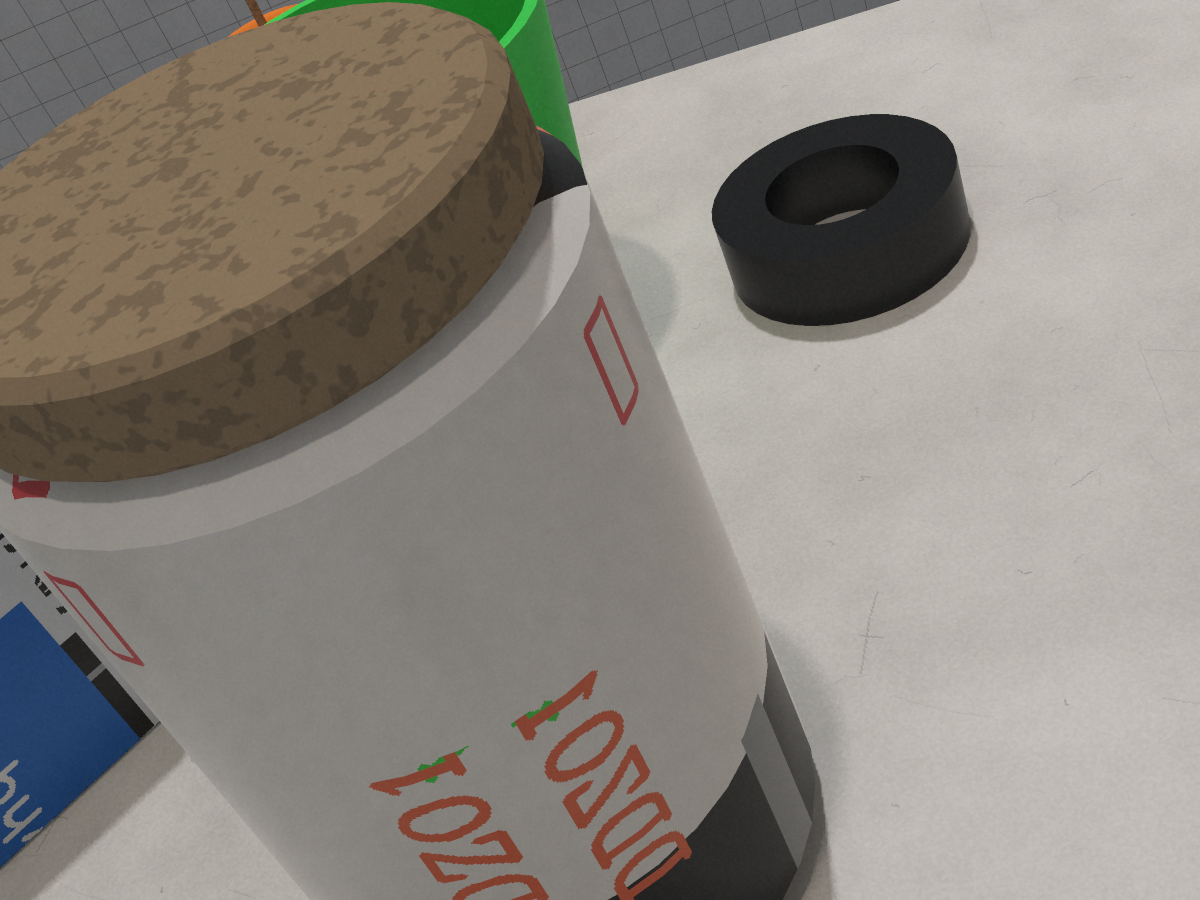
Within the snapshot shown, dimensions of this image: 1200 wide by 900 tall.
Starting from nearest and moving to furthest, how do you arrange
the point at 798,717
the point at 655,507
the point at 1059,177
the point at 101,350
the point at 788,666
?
1. the point at 101,350
2. the point at 655,507
3. the point at 798,717
4. the point at 788,666
5. the point at 1059,177

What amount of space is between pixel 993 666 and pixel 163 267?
0.162 metres

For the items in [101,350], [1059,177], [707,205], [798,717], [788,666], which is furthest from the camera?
[707,205]

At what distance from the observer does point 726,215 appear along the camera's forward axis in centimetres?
35.5

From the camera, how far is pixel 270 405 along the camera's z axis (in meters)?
0.150

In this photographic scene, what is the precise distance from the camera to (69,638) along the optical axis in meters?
0.297

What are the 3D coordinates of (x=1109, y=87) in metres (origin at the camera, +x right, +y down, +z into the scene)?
(0.129, -0.092, 0.375)

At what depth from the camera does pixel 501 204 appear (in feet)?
0.527

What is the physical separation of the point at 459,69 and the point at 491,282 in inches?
1.03

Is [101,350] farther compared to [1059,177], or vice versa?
[1059,177]

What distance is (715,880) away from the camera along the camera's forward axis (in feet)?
0.707

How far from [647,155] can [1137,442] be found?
0.188 metres

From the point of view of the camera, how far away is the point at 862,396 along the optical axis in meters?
0.320

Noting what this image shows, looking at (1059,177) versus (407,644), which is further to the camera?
(1059,177)

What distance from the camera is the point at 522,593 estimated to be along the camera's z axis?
0.172 m

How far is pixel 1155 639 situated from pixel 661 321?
6.02 inches

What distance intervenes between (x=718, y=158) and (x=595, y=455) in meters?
0.255

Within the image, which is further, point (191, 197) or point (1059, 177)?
point (1059, 177)

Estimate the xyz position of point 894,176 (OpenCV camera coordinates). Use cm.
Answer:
(7.1, -6.6, 35.6)

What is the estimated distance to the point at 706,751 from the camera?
0.205m

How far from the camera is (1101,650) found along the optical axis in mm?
252

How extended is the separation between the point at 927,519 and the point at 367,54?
0.503 feet

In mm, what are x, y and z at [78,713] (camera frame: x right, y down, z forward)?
(-106, 54, 303)
